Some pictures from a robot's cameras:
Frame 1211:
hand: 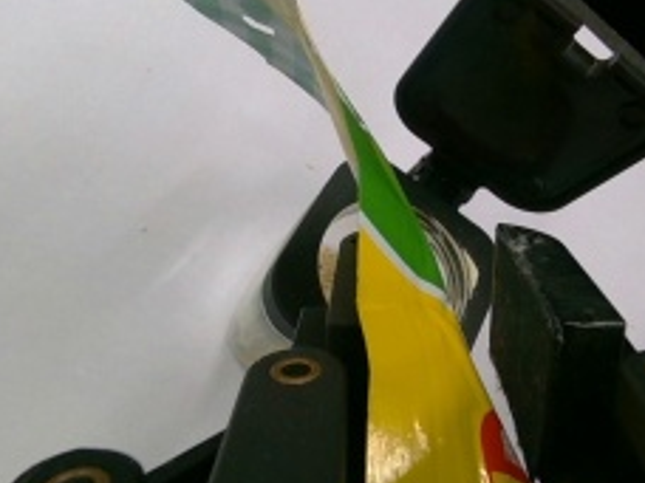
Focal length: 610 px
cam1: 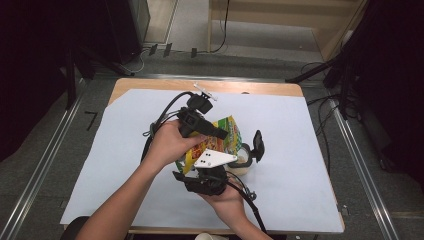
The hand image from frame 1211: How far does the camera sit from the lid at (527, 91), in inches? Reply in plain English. 7.2 inches.
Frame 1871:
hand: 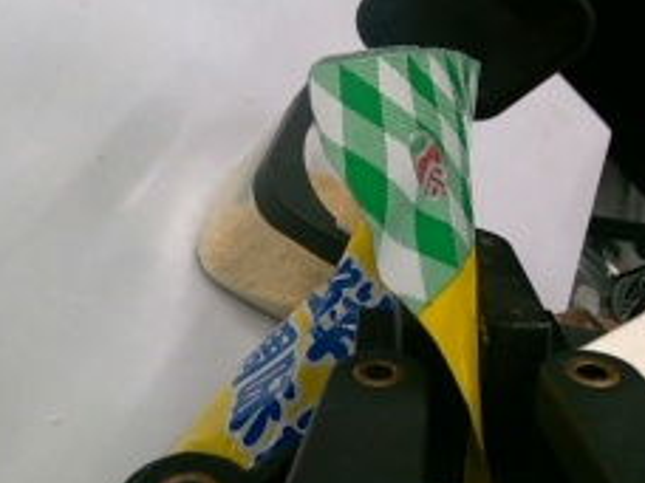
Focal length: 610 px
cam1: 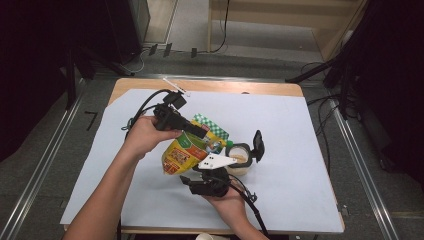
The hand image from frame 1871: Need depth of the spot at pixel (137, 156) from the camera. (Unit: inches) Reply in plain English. 11.3 inches.
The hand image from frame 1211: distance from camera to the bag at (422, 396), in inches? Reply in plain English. The camera is 3.2 inches from the bag at (422, 396).
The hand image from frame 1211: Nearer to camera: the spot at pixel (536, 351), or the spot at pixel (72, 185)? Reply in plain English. It's the spot at pixel (536, 351).
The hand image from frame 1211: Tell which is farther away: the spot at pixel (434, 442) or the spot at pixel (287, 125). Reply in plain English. It would be the spot at pixel (287, 125).
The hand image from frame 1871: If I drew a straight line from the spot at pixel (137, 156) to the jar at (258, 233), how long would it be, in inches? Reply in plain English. Around 3.3 inches, point to point.
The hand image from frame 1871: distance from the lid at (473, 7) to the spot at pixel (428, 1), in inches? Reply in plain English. Best guess: 0.7 inches.
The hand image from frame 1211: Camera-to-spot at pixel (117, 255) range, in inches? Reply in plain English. Its depth is about 10.5 inches.
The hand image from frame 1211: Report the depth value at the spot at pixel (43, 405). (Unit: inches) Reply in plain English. Close to 9.4 inches.
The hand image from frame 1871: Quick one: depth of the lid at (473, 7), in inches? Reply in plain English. Close to 8.7 inches.
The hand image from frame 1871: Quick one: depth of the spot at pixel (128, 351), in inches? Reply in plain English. Roughly 9.9 inches.
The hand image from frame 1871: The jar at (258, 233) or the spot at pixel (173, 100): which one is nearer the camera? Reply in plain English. The jar at (258, 233) sits closer.
